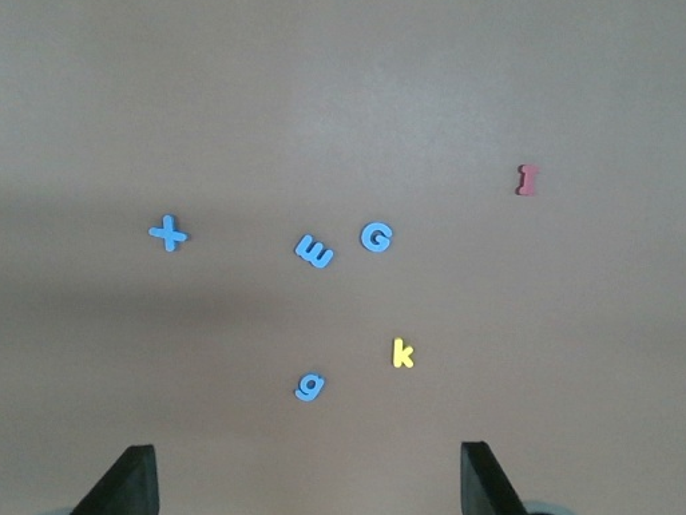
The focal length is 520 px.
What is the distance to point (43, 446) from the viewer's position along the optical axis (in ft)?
1.885

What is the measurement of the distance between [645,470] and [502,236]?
13.86 inches

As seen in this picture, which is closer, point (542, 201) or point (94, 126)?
point (94, 126)

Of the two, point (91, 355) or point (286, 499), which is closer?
point (91, 355)

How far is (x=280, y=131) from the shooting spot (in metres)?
0.523

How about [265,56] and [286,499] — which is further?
[286,499]

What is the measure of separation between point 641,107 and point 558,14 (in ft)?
0.432

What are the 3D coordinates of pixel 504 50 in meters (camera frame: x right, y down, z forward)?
(0.162, -0.208, 0.519)

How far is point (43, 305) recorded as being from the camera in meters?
0.544

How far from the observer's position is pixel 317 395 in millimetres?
581

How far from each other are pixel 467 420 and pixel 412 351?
0.113 meters

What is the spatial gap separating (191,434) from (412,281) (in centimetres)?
30.2

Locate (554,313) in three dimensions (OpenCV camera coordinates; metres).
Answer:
(0.237, 0.063, 0.577)

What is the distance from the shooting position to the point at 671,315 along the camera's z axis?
0.585 m

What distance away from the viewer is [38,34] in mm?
493

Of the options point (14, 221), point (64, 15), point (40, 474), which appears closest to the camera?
point (64, 15)

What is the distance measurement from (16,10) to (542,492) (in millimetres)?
769

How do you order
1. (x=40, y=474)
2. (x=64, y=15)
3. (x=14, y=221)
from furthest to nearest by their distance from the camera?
(x=40, y=474), (x=14, y=221), (x=64, y=15)

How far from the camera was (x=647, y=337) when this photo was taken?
589 millimetres

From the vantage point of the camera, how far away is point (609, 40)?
1.714 ft

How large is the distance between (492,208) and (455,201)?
4.1 cm

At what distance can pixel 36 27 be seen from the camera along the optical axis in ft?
1.612

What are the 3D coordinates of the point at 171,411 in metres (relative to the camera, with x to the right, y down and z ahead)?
(-0.191, 0.172, 0.575)
